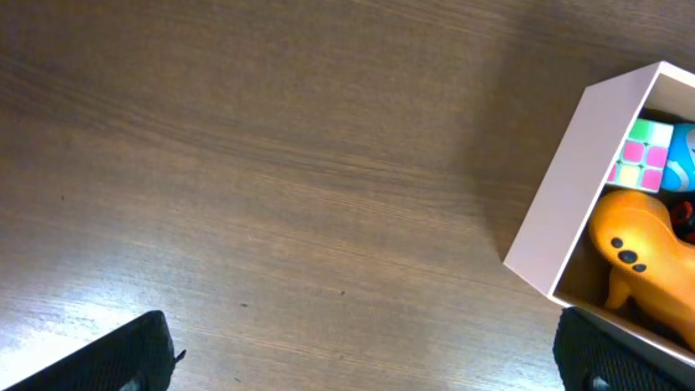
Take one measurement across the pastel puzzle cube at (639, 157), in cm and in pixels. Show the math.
True size ≈ 5.6 cm
Opposite edges: (632, 187), (649, 121)
Apparent size = √((649 - 632)² + (187 - 121)²) = 68 px
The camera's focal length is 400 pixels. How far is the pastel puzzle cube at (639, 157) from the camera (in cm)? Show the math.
Depth = focal length · true size / apparent size = 400 · 5.6 / 68 = 32.9 cm
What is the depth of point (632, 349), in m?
0.071
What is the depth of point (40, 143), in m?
0.397
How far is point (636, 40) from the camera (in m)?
0.379
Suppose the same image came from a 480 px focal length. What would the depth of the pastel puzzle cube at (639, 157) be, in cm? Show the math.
Depth = focal length · true size / apparent size = 480 · 5.6 / 68 = 39.5 cm
